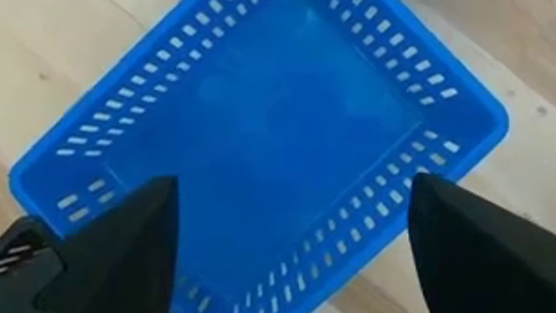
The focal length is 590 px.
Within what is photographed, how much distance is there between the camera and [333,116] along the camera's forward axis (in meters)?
0.267

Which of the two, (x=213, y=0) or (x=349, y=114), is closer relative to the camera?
(x=213, y=0)

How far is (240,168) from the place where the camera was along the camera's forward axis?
0.271m

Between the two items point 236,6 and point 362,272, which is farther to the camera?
point 362,272

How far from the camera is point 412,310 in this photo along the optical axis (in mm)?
275

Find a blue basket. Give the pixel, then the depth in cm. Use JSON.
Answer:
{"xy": [263, 125], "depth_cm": 26.9}

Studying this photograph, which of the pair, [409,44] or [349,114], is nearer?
[409,44]

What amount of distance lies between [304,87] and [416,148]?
5.6 cm

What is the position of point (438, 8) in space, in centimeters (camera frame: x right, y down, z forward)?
(7.2, -6.7, 26.2)

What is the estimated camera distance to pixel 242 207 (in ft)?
0.897

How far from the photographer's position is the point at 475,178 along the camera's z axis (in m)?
0.268

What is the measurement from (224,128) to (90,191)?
0.066m

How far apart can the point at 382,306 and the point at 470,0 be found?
14.3 cm

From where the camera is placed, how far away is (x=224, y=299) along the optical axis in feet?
0.904

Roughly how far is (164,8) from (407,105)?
0.394 feet

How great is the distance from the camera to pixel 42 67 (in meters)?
0.271

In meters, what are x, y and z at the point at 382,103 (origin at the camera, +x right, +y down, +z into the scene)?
(0.046, -0.024, 0.266)

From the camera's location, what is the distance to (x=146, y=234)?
0.270ft
